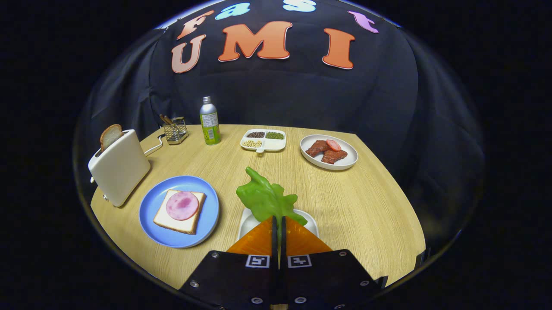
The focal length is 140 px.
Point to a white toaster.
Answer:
[119, 168]

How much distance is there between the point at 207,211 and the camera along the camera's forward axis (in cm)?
24.7

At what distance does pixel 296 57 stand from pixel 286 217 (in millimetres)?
737

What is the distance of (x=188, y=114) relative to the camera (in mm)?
768

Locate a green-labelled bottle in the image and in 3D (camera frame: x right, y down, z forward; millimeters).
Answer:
[210, 121], at (-245, -158, 439)

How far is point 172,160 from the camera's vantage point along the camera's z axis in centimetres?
39.4

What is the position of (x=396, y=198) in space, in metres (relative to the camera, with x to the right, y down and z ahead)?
(0.346, 0.129, 0.294)

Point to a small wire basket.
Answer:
(175, 130)

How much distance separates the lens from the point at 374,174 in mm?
397

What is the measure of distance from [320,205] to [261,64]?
0.724 meters

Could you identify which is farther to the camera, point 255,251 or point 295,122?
point 295,122

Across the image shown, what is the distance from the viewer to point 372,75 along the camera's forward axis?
0.487m

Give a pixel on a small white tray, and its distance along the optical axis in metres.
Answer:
(249, 222), 0.241 metres

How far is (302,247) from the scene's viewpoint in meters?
0.082

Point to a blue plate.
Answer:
(148, 206)

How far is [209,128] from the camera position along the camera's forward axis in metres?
0.454

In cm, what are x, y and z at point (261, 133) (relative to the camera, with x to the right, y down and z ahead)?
(-7.8, -13.3, 58.3)

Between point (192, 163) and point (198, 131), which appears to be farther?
point (198, 131)

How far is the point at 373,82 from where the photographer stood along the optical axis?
51.6 cm

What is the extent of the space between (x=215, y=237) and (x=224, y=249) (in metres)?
0.033

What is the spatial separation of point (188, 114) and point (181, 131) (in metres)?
0.386

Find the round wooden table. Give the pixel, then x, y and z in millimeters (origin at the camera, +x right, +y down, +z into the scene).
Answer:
(366, 206), at (214, 131, 283)

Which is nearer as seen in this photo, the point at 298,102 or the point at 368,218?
the point at 368,218
